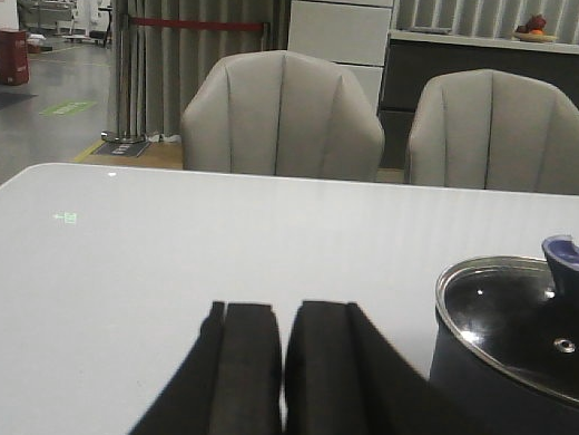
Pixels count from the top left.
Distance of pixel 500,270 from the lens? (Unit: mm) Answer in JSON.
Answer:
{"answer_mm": 402}
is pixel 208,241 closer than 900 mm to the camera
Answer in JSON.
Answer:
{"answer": true}
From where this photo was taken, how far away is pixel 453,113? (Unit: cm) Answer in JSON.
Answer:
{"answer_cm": 136.6}
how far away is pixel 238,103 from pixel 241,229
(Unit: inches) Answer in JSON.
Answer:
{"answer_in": 28.7}
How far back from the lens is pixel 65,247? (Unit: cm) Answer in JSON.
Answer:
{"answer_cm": 59.7}
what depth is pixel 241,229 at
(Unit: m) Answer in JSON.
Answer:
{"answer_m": 0.691}
